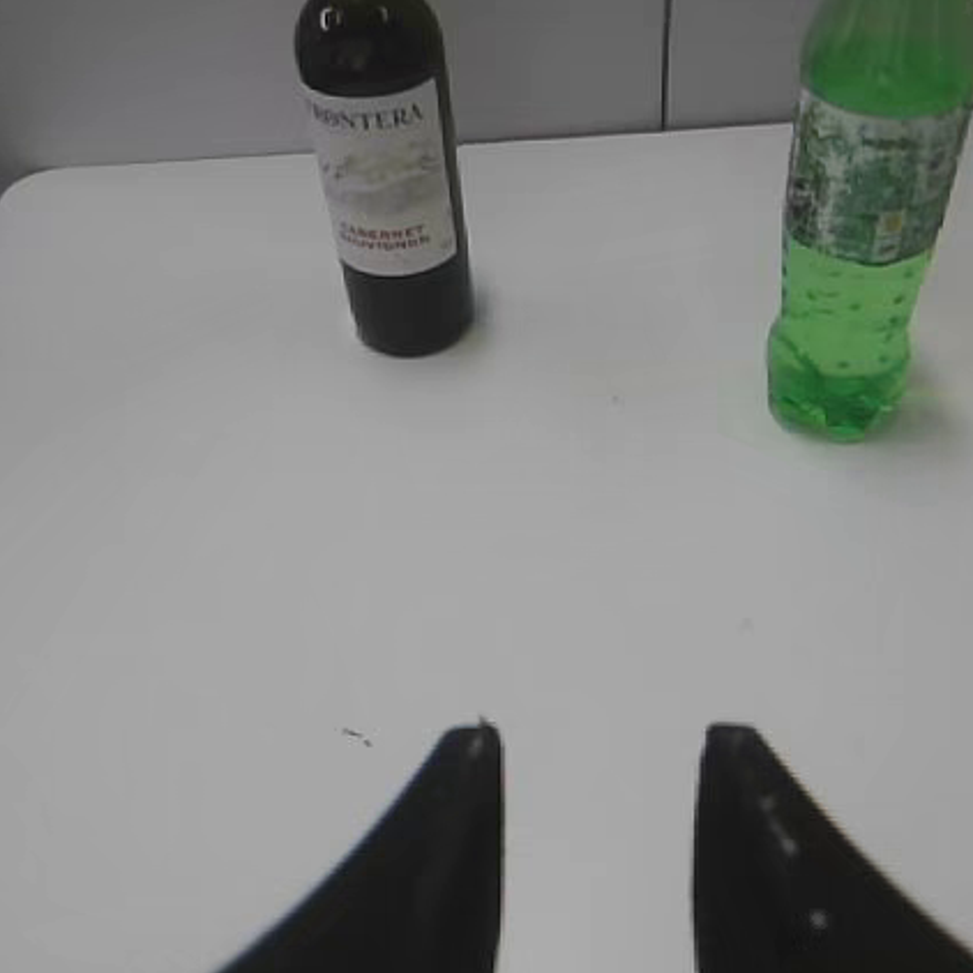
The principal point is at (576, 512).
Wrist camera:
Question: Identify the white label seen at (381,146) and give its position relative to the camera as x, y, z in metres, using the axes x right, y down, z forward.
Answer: -0.082, -0.153, 0.475

